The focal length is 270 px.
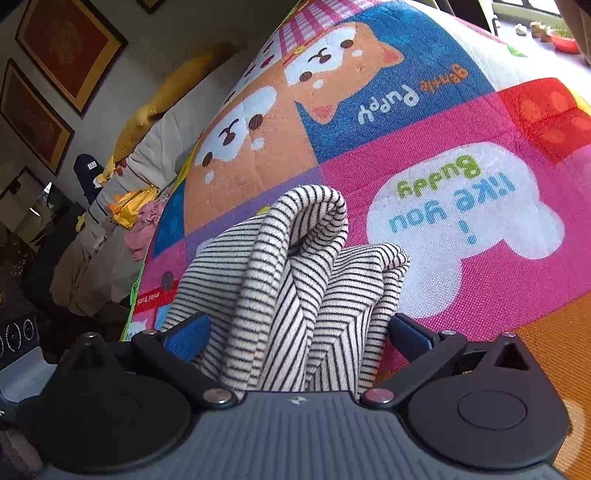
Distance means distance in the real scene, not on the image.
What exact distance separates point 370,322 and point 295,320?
0.04m

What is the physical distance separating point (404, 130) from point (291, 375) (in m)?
0.22

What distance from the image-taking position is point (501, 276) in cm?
12.8

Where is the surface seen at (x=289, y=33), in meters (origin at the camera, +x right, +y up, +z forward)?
(-0.013, 0.334, 0.326)

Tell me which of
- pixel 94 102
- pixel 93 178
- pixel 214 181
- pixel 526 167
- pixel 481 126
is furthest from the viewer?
pixel 93 178

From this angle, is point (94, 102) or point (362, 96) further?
point (94, 102)

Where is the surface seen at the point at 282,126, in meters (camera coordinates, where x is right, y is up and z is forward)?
(-0.018, 0.139, 0.285)

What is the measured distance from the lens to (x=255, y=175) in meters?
0.30

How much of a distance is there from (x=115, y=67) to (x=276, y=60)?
4.698 feet

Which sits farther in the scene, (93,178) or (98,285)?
(93,178)

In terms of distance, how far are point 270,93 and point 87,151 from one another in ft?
6.59

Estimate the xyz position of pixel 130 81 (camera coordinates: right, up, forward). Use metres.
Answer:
(-0.927, 0.932, 1.097)

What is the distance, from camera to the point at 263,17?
2.721 ft

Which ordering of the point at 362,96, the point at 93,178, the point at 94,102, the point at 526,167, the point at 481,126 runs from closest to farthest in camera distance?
the point at 526,167, the point at 481,126, the point at 362,96, the point at 94,102, the point at 93,178

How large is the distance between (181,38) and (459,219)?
54.74 inches

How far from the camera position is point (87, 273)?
57.52 inches

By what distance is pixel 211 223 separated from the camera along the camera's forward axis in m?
0.32

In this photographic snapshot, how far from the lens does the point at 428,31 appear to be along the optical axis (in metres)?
0.20

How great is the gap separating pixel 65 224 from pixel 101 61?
5.253ft

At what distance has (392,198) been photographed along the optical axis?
0.726ft

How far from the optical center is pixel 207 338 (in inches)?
4.94

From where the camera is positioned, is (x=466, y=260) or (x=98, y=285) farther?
(x=98, y=285)

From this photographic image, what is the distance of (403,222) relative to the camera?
0.20 meters
